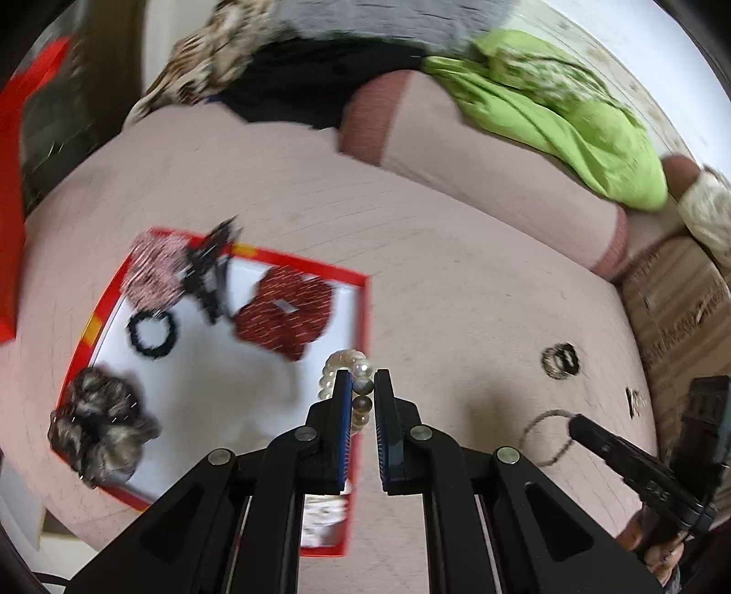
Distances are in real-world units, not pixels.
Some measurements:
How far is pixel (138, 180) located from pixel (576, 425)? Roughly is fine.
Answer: Approximately 63 cm.
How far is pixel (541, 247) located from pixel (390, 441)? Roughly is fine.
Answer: Approximately 62 cm.
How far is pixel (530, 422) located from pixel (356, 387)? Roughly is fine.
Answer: Approximately 28 cm.
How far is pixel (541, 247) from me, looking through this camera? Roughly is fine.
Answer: Maybe 53 cm.
